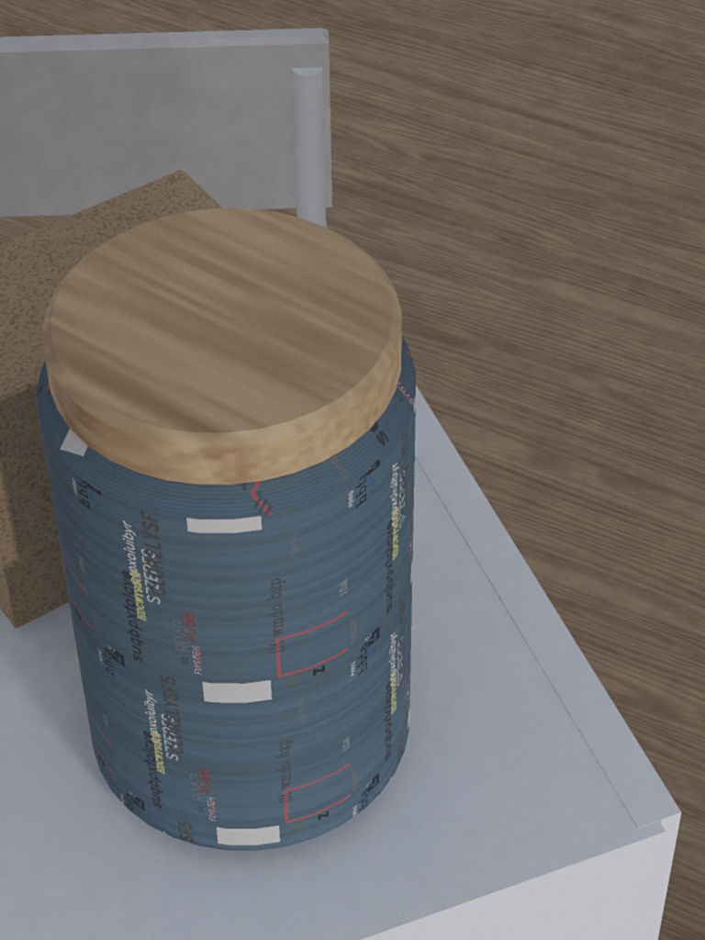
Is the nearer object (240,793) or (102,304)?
(102,304)

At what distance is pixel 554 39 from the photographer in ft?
10.864

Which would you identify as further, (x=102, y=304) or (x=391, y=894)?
(x=391, y=894)

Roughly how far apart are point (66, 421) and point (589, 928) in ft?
0.688

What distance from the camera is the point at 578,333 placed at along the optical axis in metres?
2.801

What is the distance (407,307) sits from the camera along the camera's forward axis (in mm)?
2843

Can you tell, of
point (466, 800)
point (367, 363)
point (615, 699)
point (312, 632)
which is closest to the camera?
point (367, 363)

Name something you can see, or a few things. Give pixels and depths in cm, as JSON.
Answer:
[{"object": "jar", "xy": [235, 520], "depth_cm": 42.1}]

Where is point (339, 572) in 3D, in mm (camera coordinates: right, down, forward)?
(-3, 22, 444)

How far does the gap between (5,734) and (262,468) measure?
161 mm

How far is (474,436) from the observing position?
2.659 metres

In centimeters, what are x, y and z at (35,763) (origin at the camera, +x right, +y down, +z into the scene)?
(-8.4, 7.7, 53.3)

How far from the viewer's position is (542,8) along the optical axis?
3.375 meters

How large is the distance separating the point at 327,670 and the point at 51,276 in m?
0.145

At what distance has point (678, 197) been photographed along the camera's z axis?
3.013 m

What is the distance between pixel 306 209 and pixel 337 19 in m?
1.518

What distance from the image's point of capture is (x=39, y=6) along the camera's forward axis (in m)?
3.391

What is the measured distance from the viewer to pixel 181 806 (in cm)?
49.8
